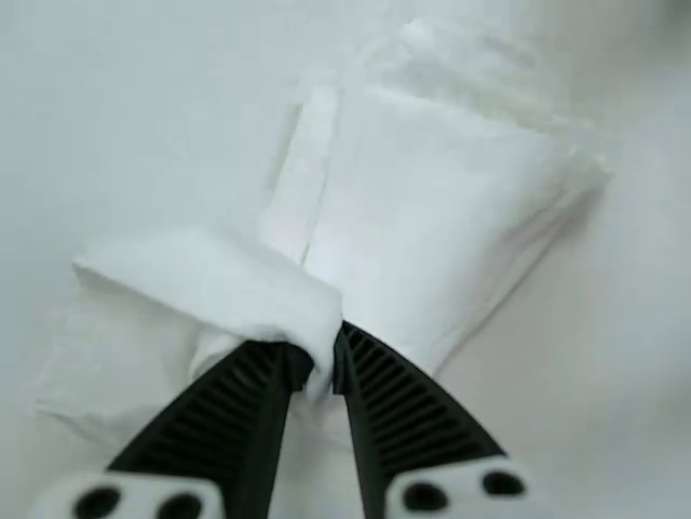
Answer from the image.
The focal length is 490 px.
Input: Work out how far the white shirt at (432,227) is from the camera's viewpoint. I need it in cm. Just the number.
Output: 21.3
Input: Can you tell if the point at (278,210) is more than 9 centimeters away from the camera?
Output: Yep
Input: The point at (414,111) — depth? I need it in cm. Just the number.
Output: 21.8
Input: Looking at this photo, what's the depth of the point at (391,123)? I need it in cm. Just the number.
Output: 21.9
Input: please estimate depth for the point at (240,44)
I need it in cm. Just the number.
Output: 22.3
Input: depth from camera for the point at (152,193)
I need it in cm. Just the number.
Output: 24.0
